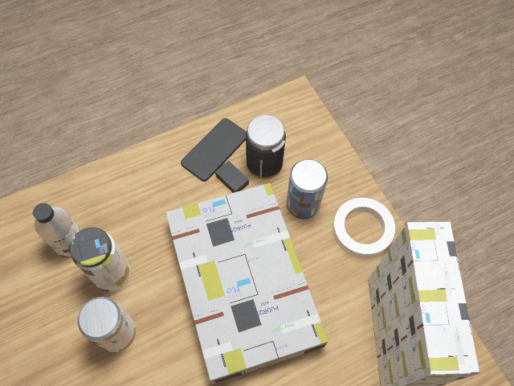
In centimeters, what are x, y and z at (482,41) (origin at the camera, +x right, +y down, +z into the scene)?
(91.7, -61.6, 214.9)

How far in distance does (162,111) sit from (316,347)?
1.325 meters

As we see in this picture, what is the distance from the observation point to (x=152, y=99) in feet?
6.600

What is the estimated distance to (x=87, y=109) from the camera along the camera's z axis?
1989mm

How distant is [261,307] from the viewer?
879 mm

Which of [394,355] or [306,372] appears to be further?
[306,372]

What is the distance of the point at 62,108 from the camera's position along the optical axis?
78.38 inches

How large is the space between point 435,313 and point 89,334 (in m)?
0.496

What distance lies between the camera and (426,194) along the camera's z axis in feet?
6.061

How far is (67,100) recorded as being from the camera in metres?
2.007

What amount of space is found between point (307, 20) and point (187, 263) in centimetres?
156.2

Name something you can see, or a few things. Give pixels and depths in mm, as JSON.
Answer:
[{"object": "bottle", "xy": [55, 227], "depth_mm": 869}, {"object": "box", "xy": [244, 283], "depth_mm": 897}]

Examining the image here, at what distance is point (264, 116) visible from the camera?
95.5cm

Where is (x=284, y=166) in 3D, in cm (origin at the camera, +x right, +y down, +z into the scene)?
(5.5, -5.2, 105.5)

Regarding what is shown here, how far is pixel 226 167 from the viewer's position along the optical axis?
1.030 m

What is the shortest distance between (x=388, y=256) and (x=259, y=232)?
23.6cm

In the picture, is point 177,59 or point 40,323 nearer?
point 40,323

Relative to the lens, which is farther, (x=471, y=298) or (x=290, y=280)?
(x=471, y=298)
